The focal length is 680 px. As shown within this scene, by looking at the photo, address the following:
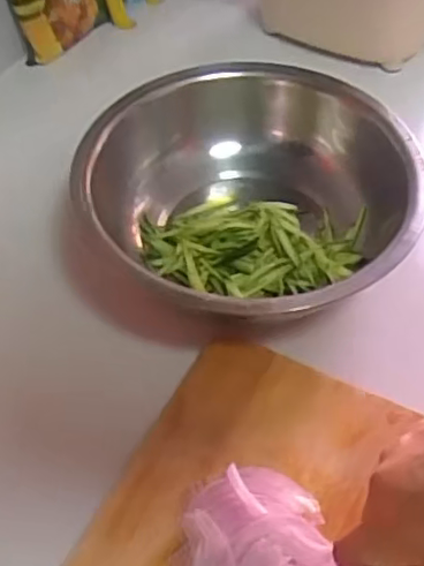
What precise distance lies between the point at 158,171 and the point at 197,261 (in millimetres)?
109

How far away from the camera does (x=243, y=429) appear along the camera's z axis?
47.9 cm

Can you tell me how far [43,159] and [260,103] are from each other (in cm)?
27.8

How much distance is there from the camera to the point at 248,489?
1.394 feet

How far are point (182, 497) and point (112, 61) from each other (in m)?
0.563

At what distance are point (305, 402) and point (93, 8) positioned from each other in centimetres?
54.9

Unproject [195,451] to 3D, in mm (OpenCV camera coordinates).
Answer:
(-11, 115, 468)

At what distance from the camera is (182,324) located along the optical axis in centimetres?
54.8

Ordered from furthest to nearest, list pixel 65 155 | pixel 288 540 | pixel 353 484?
1. pixel 65 155
2. pixel 353 484
3. pixel 288 540

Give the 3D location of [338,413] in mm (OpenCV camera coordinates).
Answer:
(91, 94, 488)

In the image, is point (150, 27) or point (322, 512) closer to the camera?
point (322, 512)

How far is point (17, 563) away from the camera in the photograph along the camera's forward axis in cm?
55.2

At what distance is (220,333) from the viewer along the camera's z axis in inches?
21.50

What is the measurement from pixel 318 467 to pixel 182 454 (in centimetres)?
9.3

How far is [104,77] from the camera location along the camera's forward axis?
0.827m

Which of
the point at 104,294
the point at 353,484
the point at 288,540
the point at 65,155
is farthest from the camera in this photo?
the point at 65,155

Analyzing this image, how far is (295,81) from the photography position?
632mm

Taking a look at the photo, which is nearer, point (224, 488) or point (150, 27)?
point (224, 488)

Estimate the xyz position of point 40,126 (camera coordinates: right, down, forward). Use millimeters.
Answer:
(-194, -178, 794)

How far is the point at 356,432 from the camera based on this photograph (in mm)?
478

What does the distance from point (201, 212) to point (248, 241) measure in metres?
0.082

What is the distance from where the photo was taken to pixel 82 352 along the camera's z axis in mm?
604

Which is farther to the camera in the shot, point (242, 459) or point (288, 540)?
point (242, 459)
